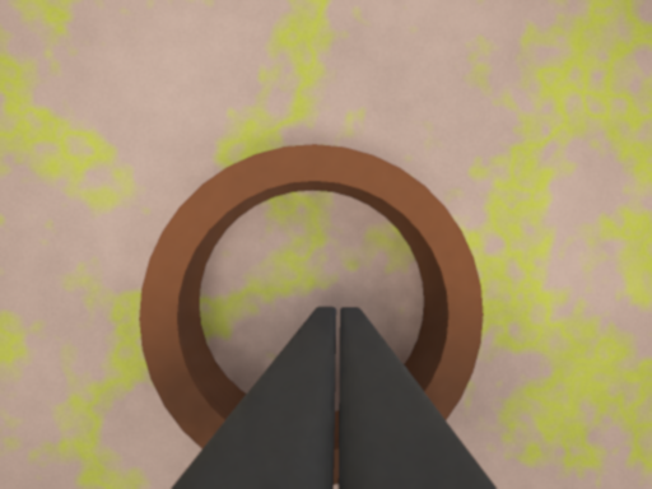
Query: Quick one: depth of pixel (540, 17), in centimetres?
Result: 13.8 centimetres
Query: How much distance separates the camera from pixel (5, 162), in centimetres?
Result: 12.9 centimetres
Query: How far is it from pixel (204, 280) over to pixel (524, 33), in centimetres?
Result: 13.8 centimetres
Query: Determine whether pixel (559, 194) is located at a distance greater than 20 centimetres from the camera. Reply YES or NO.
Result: NO
